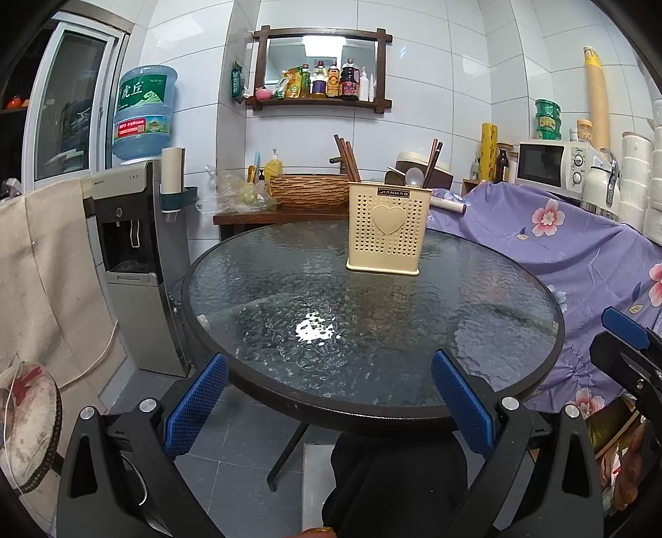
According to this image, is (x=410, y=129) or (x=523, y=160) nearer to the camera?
(x=523, y=160)

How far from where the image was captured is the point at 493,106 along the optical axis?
1.081 metres

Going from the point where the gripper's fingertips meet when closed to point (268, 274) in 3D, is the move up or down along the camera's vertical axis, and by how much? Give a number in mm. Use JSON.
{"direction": "up", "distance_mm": 42}

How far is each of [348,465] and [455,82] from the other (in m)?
1.794

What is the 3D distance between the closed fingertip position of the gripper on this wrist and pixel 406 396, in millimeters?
123

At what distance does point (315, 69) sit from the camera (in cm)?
100.6

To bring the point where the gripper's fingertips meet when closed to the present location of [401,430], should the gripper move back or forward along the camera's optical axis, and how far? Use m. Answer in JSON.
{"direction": "forward", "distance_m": 0.048}

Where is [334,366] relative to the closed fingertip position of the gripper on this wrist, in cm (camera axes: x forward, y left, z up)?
(11.0, -0.4, -5.1)

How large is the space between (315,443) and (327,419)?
0.746m

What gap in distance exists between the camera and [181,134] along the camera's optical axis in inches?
32.14

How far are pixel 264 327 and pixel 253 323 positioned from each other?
0.017 metres

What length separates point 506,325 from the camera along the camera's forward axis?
0.988ft

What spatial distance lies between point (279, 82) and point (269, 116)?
0.694 feet

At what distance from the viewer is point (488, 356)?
9.67 inches

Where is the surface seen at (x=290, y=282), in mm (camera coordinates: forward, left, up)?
(406, 64, -7)

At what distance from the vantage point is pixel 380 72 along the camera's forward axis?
3.384 feet

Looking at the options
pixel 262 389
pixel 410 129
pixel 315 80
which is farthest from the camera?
pixel 410 129

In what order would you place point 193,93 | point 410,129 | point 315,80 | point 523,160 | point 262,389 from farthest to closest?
point 410,129 > point 315,80 > point 523,160 > point 193,93 > point 262,389

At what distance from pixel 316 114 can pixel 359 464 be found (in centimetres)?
144.5

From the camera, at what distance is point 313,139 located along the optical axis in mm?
1226

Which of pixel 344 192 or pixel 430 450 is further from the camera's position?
pixel 344 192

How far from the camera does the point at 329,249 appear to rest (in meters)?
0.564

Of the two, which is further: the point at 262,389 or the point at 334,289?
the point at 334,289

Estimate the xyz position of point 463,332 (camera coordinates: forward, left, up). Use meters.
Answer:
(0.291, -0.172, -0.070)

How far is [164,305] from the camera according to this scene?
0.837m

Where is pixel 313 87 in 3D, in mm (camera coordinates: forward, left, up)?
(1031, 88, 978)

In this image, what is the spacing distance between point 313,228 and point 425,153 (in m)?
0.971
